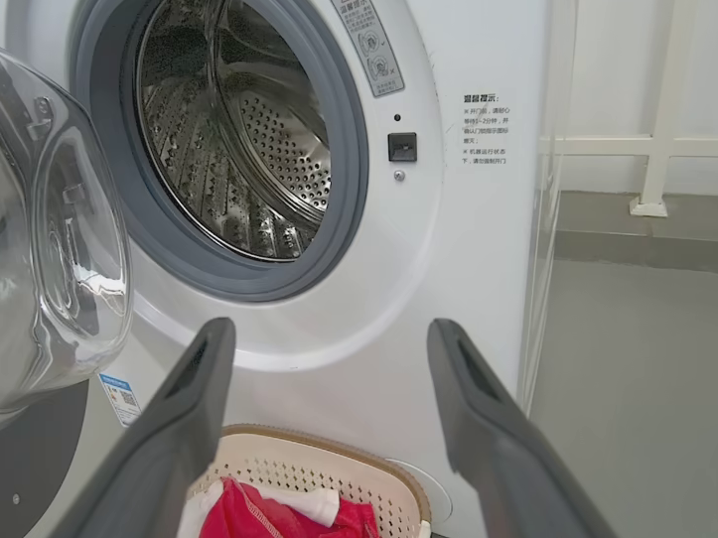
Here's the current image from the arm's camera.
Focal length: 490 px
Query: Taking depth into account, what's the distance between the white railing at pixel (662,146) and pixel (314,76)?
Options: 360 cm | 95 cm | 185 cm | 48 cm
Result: 95 cm
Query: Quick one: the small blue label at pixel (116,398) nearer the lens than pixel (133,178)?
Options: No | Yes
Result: No
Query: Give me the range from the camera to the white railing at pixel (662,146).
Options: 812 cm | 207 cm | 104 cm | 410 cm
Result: 104 cm
